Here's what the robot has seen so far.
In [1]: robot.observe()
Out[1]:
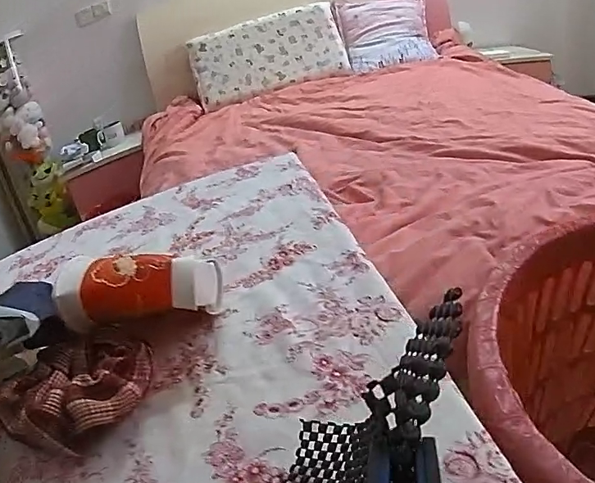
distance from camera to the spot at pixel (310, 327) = 278 millimetres
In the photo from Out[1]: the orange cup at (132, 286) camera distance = 263 millimetres
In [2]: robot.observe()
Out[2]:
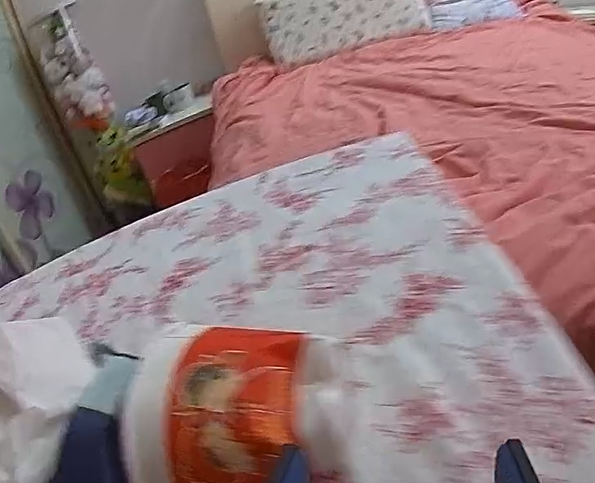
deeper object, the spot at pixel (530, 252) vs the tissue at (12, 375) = the spot at pixel (530, 252)
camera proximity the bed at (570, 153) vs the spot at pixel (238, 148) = the bed at (570, 153)
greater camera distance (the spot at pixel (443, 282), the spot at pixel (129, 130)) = the spot at pixel (129, 130)
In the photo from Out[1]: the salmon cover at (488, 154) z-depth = 1130 millimetres
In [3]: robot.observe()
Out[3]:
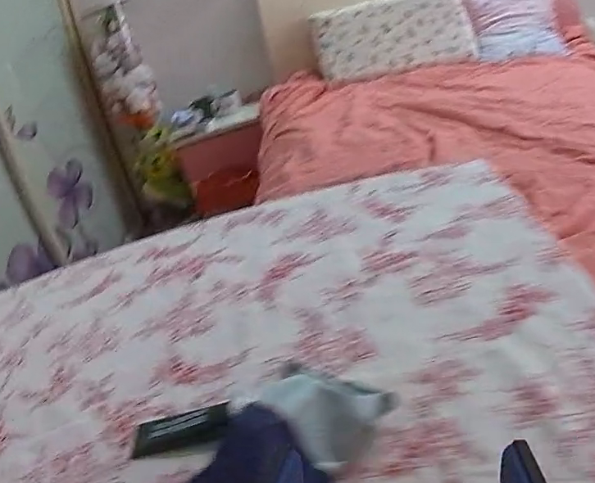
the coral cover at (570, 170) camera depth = 973 millimetres
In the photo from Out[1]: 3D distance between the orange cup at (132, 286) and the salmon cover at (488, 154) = 1044 millimetres
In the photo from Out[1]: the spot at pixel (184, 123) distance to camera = 1997 millimetres
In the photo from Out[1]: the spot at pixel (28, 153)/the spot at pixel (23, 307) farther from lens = the spot at pixel (28, 153)
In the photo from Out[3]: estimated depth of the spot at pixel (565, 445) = 182 millimetres
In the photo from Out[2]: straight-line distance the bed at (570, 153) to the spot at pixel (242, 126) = 985 millimetres
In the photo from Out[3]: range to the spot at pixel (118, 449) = 259 millimetres
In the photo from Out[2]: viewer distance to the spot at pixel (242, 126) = 1537 millimetres
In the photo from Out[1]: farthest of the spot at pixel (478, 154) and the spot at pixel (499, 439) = the spot at pixel (478, 154)
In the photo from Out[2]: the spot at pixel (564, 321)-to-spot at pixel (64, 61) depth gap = 1484 millimetres
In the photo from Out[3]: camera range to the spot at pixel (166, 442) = 249 millimetres
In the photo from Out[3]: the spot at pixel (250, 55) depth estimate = 2324 millimetres
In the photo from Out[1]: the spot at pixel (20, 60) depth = 2131 millimetres
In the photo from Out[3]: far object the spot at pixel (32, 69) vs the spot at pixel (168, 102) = the spot at pixel (168, 102)
